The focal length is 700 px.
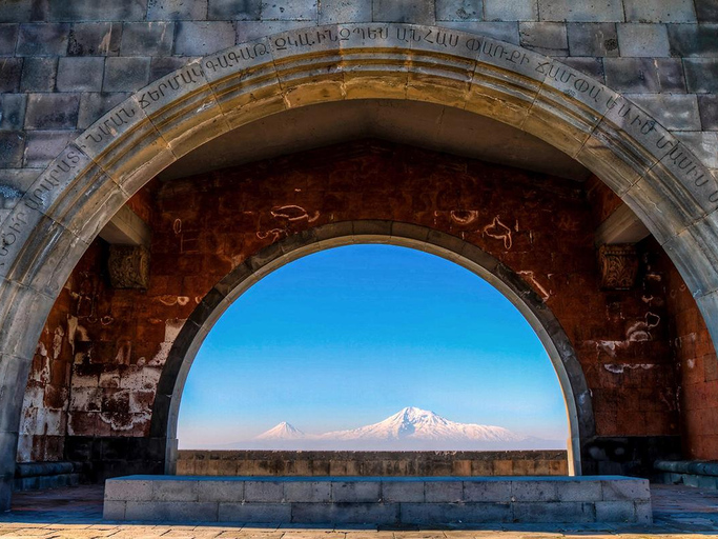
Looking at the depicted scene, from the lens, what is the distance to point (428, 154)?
8608 millimetres

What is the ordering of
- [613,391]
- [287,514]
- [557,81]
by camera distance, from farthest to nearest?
[613,391] → [557,81] → [287,514]

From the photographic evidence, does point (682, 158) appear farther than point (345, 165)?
No

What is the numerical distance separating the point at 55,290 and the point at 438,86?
3130 mm

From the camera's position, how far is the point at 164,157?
517 cm

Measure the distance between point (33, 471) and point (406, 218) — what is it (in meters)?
4.84

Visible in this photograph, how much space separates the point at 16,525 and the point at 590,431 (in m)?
5.97

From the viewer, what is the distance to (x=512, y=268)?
833 cm

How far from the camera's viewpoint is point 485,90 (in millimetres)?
5101

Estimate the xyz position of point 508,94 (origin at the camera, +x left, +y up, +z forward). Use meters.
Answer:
(-1.08, 1.26, 5.07)

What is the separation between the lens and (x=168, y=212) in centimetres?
859

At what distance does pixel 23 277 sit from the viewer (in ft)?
15.3

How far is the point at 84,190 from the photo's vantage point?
4847mm

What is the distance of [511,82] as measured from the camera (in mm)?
5039

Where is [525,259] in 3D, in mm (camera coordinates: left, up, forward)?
(-1977, 119, 8369)

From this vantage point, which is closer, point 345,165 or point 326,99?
point 326,99

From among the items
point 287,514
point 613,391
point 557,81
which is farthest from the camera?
point 613,391

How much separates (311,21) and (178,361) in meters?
4.49

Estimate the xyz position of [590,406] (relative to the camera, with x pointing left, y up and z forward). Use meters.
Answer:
(-2.60, -1.54, 7.91)

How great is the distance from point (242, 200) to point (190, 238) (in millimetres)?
778

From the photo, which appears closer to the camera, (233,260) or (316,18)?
(316,18)

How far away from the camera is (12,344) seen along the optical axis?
15.2ft

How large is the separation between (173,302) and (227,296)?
0.64 m
